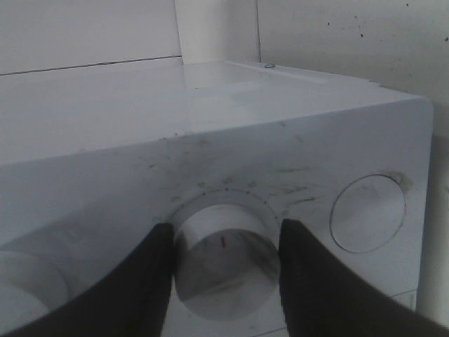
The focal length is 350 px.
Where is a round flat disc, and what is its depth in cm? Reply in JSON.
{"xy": [368, 215], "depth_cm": 14.6}
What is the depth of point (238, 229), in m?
0.110
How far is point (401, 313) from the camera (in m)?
0.067
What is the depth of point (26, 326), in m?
0.062
